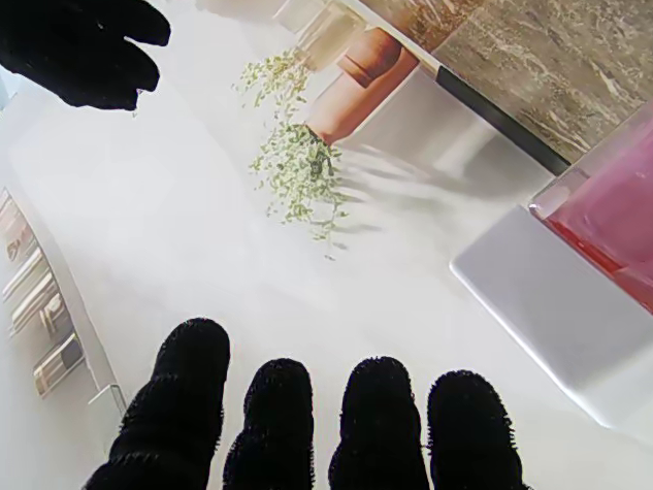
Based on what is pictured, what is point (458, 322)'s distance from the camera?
65.6 centimetres

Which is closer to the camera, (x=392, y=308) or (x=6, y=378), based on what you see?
(x=392, y=308)

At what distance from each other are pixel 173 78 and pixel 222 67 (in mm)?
101

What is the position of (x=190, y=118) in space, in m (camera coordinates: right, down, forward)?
(-0.222, -0.207, 0.898)

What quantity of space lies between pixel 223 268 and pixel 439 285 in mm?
300

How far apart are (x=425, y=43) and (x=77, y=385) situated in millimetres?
672

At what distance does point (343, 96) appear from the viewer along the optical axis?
2.573 feet

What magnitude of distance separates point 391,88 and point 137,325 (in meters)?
0.497

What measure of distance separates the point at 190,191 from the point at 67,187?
0.955 feet

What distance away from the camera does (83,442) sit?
78.7 cm

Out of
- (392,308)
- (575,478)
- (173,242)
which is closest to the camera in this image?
(575,478)

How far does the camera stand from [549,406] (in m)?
0.599

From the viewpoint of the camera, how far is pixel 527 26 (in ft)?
1.251

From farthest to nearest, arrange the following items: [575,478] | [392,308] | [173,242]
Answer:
[173,242], [392,308], [575,478]

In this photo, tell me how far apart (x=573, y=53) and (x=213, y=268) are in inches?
21.99

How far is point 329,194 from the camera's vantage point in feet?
2.503

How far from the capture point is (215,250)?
81.5 centimetres

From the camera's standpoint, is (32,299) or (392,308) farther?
(32,299)

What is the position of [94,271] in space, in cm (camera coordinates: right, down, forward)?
(-39.0, 4.5, 89.7)

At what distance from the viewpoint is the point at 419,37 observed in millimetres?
596

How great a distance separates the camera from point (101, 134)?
979 mm

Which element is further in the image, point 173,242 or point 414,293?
point 173,242

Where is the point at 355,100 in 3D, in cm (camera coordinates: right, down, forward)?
(3.4, -19.1, 77.5)
